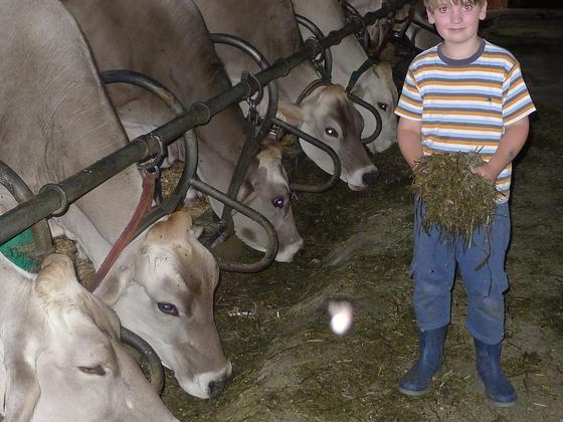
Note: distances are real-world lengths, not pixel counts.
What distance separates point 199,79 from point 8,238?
100 inches

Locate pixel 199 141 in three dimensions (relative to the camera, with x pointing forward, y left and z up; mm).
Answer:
(4694, 411, 351)

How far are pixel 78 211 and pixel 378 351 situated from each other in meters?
1.24

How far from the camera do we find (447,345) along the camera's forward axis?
3545mm

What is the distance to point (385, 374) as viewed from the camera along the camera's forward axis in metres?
3.35

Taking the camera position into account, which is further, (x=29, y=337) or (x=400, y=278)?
(x=400, y=278)

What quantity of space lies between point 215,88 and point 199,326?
182 centimetres

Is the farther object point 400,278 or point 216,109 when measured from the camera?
point 400,278

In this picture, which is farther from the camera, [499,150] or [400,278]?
[400,278]

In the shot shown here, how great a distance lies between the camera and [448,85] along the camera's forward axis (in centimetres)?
303

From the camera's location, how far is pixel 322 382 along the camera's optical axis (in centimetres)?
331

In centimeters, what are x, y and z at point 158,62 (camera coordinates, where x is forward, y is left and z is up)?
(468, 62, 75)

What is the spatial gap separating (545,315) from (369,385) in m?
0.91

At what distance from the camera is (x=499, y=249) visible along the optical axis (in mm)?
3056

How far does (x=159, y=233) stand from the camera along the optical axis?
302cm

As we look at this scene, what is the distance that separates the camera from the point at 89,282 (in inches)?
122

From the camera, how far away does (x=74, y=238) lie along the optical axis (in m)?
3.78

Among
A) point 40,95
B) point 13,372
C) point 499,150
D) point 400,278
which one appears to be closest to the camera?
point 13,372

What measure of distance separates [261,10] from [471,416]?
11.1 feet

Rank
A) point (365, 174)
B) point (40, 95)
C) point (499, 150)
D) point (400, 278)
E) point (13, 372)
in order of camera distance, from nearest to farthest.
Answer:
point (13, 372) → point (499, 150) → point (40, 95) → point (400, 278) → point (365, 174)

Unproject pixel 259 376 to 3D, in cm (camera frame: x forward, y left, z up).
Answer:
(356, 8, -62)

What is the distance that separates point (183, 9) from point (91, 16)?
18.0 inches

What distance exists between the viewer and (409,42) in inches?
348
